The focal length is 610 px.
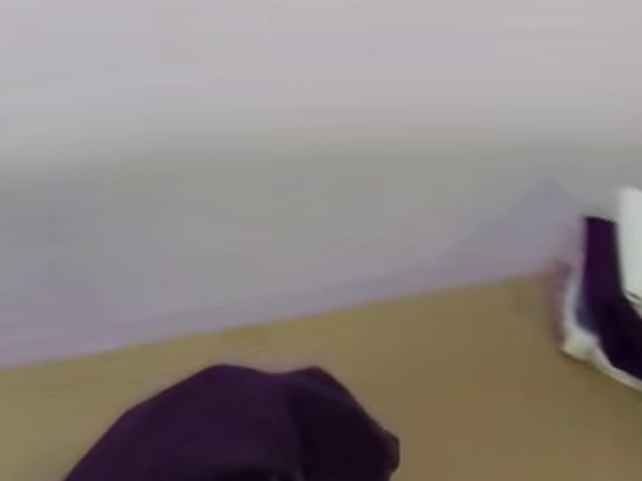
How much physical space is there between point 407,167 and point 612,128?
31.9 cm

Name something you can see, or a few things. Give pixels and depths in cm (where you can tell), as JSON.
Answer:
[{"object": "wooden table", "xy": [520, 480], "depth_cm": 48.4}, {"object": "bunched dark shirt", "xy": [239, 427]}]

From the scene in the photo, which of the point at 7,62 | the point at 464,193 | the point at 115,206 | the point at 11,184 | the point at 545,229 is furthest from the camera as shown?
the point at 545,229

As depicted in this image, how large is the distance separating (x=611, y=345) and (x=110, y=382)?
476 mm

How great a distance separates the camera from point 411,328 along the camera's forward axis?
610 mm

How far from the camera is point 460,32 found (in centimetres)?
55.6

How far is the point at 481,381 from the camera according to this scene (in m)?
0.569

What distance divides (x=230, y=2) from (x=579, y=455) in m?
0.501

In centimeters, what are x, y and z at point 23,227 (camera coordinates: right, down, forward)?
(-26.2, -1.8, 49.7)

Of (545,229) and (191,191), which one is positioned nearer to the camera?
(191,191)

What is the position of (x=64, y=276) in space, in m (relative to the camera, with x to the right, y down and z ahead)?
(-0.243, 0.030, 0.545)

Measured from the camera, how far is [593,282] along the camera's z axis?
583 millimetres

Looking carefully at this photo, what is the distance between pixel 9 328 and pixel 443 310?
0.451 metres

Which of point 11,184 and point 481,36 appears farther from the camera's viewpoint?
point 481,36

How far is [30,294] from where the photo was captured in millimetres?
540

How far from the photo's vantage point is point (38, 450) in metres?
0.431

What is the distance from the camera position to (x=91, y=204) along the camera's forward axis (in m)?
0.513

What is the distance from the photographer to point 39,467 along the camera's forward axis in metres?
0.418
